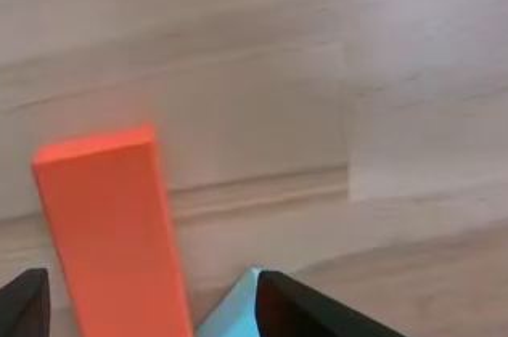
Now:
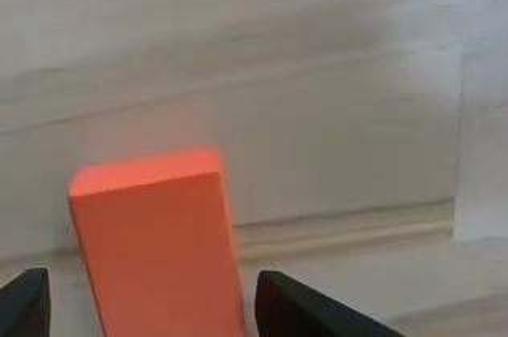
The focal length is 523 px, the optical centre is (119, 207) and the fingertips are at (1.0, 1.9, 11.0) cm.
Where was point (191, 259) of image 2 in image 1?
[131, 215]
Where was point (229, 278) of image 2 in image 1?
[162, 230]
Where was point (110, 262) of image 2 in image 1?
[69, 224]
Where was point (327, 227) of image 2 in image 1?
[246, 190]
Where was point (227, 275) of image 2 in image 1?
[161, 227]
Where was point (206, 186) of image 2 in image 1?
[142, 156]
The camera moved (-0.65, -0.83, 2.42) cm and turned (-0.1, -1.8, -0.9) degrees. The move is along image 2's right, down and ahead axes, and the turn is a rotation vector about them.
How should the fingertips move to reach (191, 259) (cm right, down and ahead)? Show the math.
Same point in image 1: (131, 215)
Lens distortion: small
Without the rotation = (131, 215) rotated by (0.1, 1.8, 0.9) degrees = (147, 214)
Disparity in y = 214 - 259 = -45 px
Pixels from centre = 214 - 207 = 7 px
Depth = (focal length × move down - pixels from centre × move ahead) / disparity = (523 × (-0.83) - 7 × 2.42) / (-45) = (-434.09 - 16.94) / (-45) = -451.03 / (-45) = 10.0 cm
Right of the camera = (x - centre x) × depth / focal length = (191 - 119) × 10.0 / 523 = 1.4 cm
Down from the camera = (y - centre y) × depth / focal length = (259 - 207) × 10.0 / 523 = 1.0 cm
From the fingertips = (right, down, depth) - fingertips = (1.4, 1.0, 10.0) - (1.0, 1.9, 11.0) = (0.4, -0.9, -1.0) cm
Would the fingertips close on that exact spot? maybe
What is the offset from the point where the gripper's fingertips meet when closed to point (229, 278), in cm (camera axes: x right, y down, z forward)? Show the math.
Same point in image 1: (162, 230)
Lens distortion: small
Without the rotation = (162, 230) rotated by (0.1, 1.8, 0.9) degrees = (178, 230)
Disparity in x = 178 - 229 = -51 px
Pixels from centre = 178 - 119 = 59 px
Depth = (focal length × move right - pixels from centre × move ahead) / disparity = (523 × (-0.65) - 59 × 2.42) / (-51) = (-339.95 - 142.78) / (-51) = -482.73 / (-51) = 9.5 cm
Right of the camera = (x - centre x) × depth / focal length = (229 - 119) × 9.5 / 523 = 2.0 cm
Down from the camera = (y - centre y) × depth / focal length = (278 - 207) × 9.5 / 523 = 1.3 cm
From the fingertips = (right, down, depth) - fingertips = (2.0, 1.3, 9.5) - (1.0, 1.9, 11.0) = (1.0, -0.6, -1.5) cm
Would the fingertips close on that exact spot? maybe
